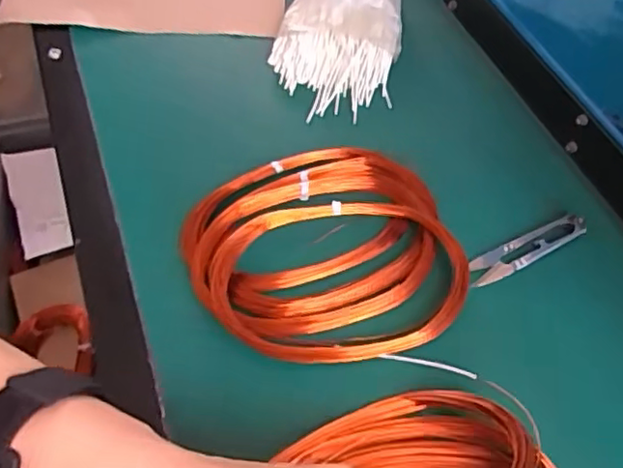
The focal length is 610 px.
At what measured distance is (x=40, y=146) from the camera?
4.090 feet

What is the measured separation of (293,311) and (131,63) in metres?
0.299

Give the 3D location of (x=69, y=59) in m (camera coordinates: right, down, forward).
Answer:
(-0.202, -0.150, 0.563)

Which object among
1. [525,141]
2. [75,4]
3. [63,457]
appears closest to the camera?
[63,457]

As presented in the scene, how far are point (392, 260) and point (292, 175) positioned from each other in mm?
98

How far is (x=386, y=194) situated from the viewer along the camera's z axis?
43.7 centimetres

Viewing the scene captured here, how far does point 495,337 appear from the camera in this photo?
0.384m

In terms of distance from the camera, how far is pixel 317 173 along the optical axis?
45.0cm

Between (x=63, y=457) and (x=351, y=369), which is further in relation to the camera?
(x=351, y=369)

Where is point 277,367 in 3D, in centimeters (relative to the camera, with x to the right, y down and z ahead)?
(-1.9, 8.5, 39.7)

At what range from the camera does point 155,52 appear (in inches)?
22.64

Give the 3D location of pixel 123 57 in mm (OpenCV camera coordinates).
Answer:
(-161, -156, 572)

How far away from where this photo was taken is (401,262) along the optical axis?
1.362 feet

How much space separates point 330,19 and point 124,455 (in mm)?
410

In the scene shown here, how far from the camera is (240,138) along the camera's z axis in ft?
1.673

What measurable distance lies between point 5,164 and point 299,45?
87.7 cm

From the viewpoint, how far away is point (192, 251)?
1.377 feet

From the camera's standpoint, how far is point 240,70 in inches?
21.95

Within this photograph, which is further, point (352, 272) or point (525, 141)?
point (525, 141)

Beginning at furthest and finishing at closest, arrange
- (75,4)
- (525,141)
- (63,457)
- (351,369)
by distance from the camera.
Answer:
(75,4) → (525,141) → (351,369) → (63,457)

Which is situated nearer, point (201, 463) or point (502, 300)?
point (201, 463)

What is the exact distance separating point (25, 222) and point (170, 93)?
0.754 meters

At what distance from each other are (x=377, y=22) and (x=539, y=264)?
0.868 ft
